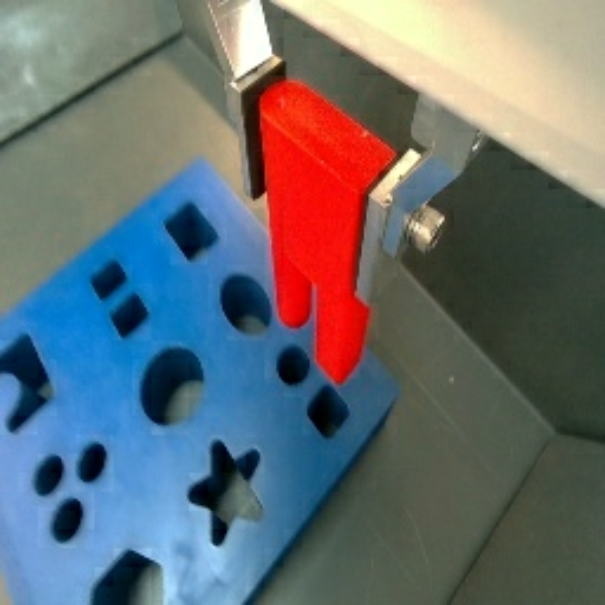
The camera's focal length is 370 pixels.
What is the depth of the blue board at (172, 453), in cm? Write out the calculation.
True size ≈ 23.3 cm
Edges: (34, 294), (271, 567)
Apparent size = √((271 − 34)² + (567 − 294)²) = 362 px
Distance from the camera = focal length × true size ÷ apparent size = 370 × 23.3 ÷ 362 = 23.8 cm
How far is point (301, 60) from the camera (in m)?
0.346
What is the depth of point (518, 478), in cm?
27.0
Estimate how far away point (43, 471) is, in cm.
23.6
